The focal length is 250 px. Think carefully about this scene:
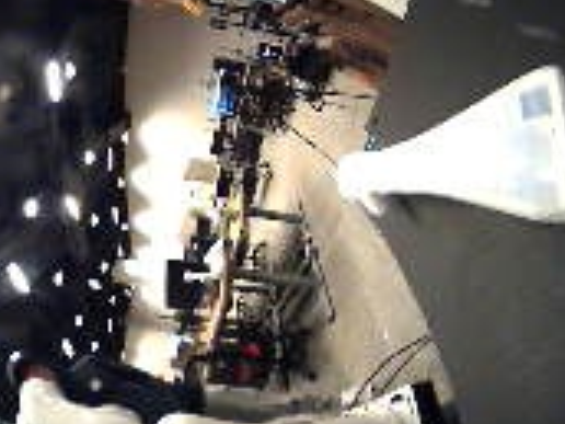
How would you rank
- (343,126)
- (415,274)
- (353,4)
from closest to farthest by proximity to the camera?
1. (415,274)
2. (353,4)
3. (343,126)

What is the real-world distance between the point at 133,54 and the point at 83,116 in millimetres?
2168

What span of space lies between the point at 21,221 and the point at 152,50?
4622 mm

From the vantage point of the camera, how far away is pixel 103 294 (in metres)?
5.133

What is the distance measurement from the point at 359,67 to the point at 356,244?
1.178 m

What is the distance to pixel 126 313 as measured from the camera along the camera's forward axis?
6201mm

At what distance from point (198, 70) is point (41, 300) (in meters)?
5.754

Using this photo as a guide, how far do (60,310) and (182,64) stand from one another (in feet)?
19.625

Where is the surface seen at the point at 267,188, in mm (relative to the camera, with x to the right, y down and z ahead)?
(-246, -394, 4256)

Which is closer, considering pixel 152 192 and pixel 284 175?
pixel 284 175

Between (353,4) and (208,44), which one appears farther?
(208,44)

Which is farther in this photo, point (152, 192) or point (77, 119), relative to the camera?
point (152, 192)

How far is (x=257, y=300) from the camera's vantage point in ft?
11.772

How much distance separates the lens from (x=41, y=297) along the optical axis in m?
2.873

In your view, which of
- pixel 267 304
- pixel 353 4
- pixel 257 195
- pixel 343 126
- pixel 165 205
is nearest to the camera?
pixel 353 4

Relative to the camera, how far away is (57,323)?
329.9 centimetres

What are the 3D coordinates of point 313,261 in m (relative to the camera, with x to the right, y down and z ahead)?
(0.279, 0.431, 2.182)

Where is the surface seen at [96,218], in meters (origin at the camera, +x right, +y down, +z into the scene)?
(-4.168, 0.187, 4.614)

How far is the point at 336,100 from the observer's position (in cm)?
225.8

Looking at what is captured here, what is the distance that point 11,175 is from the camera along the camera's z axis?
6.915ft

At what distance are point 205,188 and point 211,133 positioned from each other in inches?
57.69

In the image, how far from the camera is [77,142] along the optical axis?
139.55 inches

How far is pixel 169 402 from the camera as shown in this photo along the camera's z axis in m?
0.795
